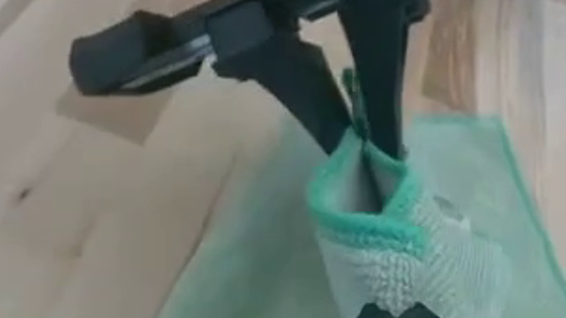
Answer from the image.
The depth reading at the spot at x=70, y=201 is 26.9 centimeters.
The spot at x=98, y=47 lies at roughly 22.4 centimeters from the camera.
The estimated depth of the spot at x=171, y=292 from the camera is 25.3 centimeters.
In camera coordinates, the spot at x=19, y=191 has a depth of 26.6 centimeters.
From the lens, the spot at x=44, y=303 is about 23.7 centimeters away.
